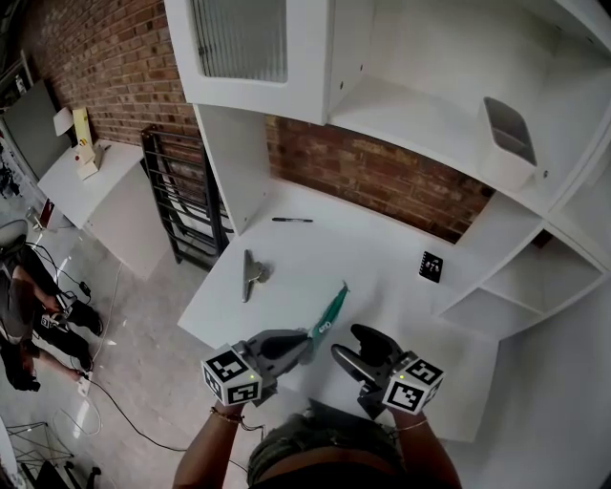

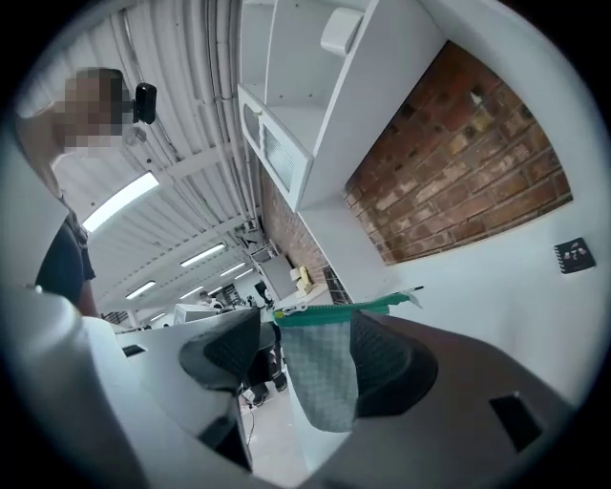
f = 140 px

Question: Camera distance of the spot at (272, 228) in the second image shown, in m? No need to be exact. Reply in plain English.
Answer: The spot at (272, 228) in the second image shown is at a depth of 2.9 metres.

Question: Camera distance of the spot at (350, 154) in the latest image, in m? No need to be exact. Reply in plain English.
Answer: The spot at (350, 154) in the latest image lies at roughly 0.4 metres from the camera.

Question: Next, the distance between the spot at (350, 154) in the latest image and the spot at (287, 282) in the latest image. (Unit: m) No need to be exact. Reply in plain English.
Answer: A straight line from the spot at (350, 154) in the latest image to the spot at (287, 282) in the latest image would be 2.5 metres long.

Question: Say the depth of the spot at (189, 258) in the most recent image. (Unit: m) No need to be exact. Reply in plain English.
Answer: Measured from the camera, the spot at (189, 258) in the most recent image is 3.2 metres away.

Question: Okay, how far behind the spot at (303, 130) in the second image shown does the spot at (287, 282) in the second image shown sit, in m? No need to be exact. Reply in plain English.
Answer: Behind the spot at (303, 130) in the second image shown, at a greater camera distance, sits the spot at (287, 282) in the second image shown, by 2.3 metres.

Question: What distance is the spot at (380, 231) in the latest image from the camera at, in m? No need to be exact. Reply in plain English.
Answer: The camera's distance to the spot at (380, 231) in the latest image comes out to 0.7 metres.

